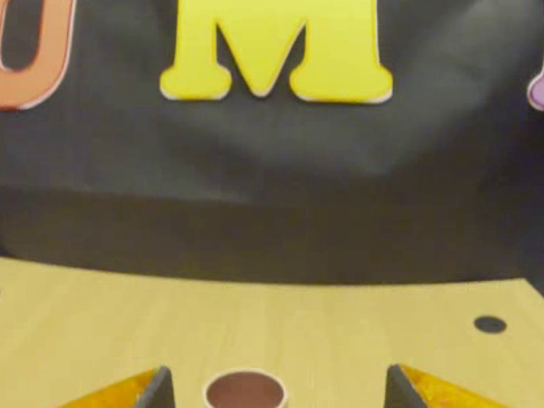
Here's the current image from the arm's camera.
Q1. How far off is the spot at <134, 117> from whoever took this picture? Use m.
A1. 0.667

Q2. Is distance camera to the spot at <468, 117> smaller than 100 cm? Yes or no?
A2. Yes

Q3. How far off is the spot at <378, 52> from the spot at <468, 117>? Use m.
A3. 0.170

